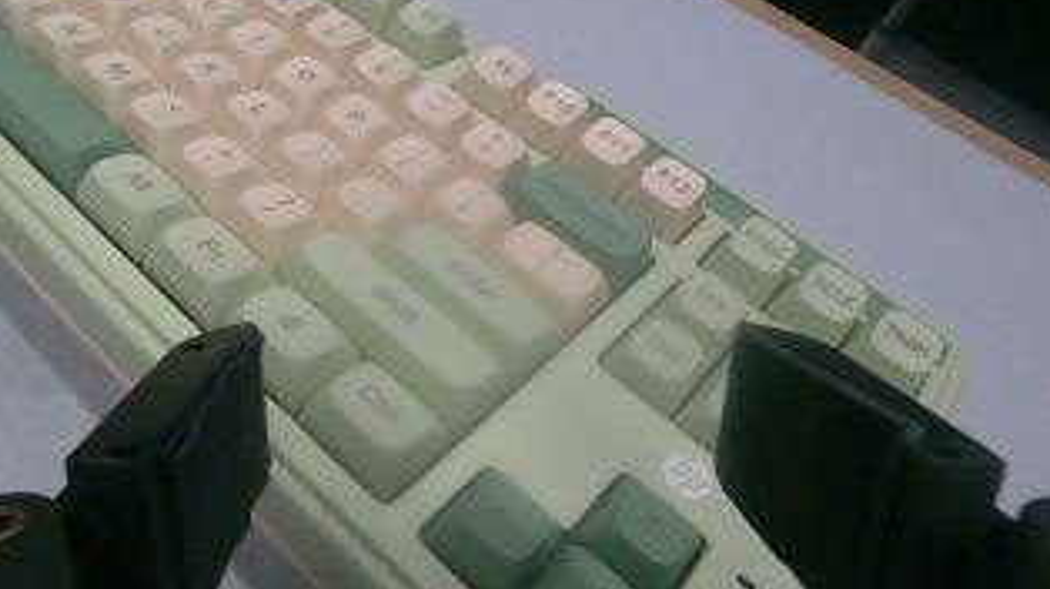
Question: A robot computes the horizontal offset from the space bar near <11, 88> to the Ctrl key near <366, 419> in image pixels, with x increasing rightward. Is that offset negative or positive?
Answer: Positive.

Question: Suppose a camera move to centre the Ctrl key near <366, 419> is too small. Which side of centre will the Ctrl key near <366, 419> still be on, right or left?
Answer: Left.

Question: Scanning upward from the bottom edge of the image, which of the Ctrl key near <366, 419> or the space bar near <11, 88> do you hit first?
Answer: The Ctrl key.

